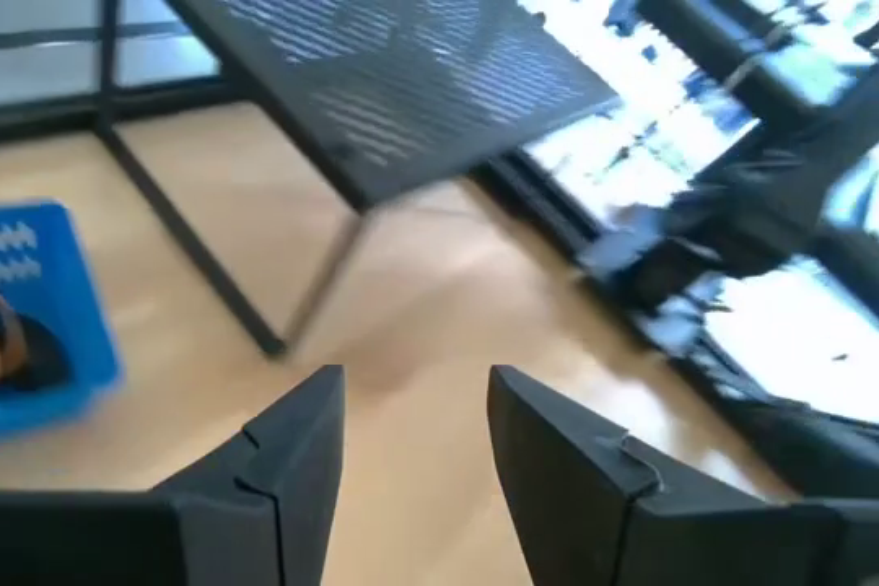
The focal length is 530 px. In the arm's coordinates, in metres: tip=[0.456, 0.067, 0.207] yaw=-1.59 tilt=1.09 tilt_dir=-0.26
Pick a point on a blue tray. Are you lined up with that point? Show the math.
Blue tray: at (12, 243)
Spot straight below the gripper: (211, 584)
Gap right in the picture: about -0.140 m
Gap up in the picture: about 0.145 m
Picture right, in the arm's axes = (cos(yaw), sin(yaw)) = (cos(-1.59), sin(-1.59)) = (-0.019, -1.000)
Picture up, in the arm's axes = (-sin(yaw), cos(yaw)) = (1.000, -0.019)
Move = gap right * picture right + gap up * picture up = -0.140 * (-0.019, -1.000) + 0.145 * (1.000, -0.019) = (0.148, 0.137) m
Target = tip + move = (0.456, 0.067) + (0.148, 0.137) = (0.604, 0.204) m
Distance to move = sqrt(0.148^2 + 0.137^2) = 0.202 m
Lined up (within 0.02 m)? 0.202 >= 0.02, so no
